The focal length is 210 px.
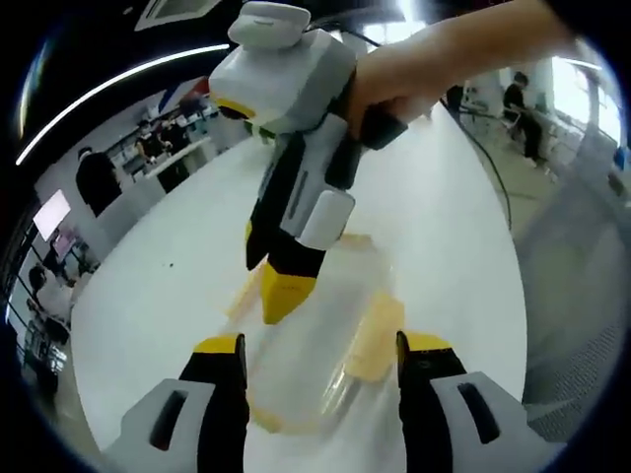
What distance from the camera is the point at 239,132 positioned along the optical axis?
127.4 centimetres

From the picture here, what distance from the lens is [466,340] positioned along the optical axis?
0.161 metres

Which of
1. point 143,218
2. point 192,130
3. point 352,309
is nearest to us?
point 352,309

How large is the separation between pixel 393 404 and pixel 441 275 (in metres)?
0.161

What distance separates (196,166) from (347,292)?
3.112 m

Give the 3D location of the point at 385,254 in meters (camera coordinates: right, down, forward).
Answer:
(0.087, 0.022, 0.278)

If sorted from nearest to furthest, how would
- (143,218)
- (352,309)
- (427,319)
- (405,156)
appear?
(427,319) < (352,309) < (405,156) < (143,218)

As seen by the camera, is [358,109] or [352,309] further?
[352,309]

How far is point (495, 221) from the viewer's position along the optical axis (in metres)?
0.257

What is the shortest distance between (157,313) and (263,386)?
0.265 metres

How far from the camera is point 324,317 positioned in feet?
0.764

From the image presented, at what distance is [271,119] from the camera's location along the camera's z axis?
0.332 ft

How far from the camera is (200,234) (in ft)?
1.409

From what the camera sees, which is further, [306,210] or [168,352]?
[168,352]

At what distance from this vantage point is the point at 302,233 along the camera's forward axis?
4.23 inches

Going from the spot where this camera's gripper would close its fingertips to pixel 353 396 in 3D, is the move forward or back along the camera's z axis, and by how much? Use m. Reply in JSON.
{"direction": "forward", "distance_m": 0.033}

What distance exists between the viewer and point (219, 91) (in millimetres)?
80

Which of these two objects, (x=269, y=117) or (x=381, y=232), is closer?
(x=269, y=117)

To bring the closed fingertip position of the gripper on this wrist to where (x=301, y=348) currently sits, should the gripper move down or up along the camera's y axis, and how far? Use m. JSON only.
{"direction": "down", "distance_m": 0.072}

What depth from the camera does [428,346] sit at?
78 millimetres

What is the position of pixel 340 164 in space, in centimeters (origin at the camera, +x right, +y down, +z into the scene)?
(1.0, -3.9, 10.4)

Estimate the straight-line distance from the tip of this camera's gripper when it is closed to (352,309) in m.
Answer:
0.118

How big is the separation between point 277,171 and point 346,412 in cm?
21.9

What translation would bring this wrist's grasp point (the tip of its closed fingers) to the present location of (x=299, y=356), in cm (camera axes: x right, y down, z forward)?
(-2.2, 7.9, 7.9)

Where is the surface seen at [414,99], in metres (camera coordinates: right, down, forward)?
(0.064, -0.096, 0.110)

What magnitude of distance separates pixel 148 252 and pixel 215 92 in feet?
1.917

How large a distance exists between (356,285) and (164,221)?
67.1cm
